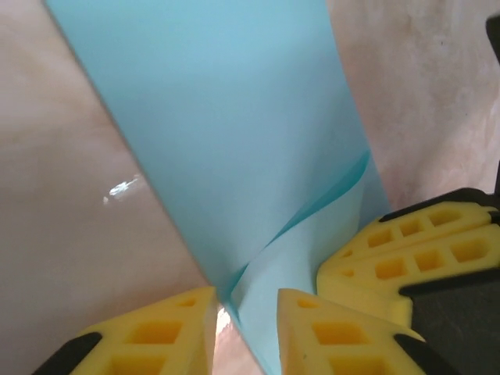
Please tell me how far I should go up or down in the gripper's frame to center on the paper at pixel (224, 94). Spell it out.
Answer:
Up two inches
